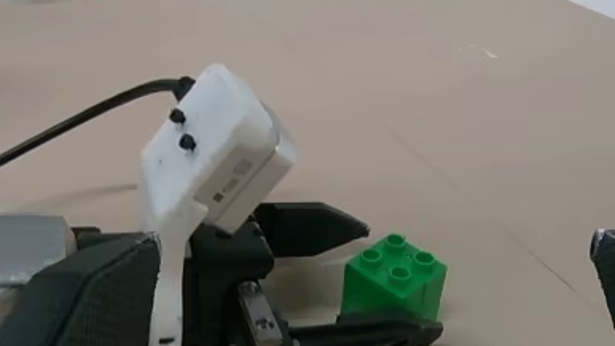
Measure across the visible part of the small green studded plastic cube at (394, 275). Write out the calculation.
Actual size: about 4.0 cm
Endpoints: (344, 272), (443, 279)
Size in the image = sqrt((443 - 344)^2 + (279 - 272)^2) = 99 px
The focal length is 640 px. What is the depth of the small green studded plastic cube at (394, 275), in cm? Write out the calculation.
Depth = focal length * actual size / size in the image = 640 * 4.0 / 99 = 25.9 cm
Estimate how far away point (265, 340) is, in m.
0.213
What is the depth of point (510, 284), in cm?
30.8
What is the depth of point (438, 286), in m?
0.258
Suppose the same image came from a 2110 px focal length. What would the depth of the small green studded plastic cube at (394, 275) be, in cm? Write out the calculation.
Depth = focal length * actual size / size in the image = 2110 * 4.0 / 99 = 85.3 cm
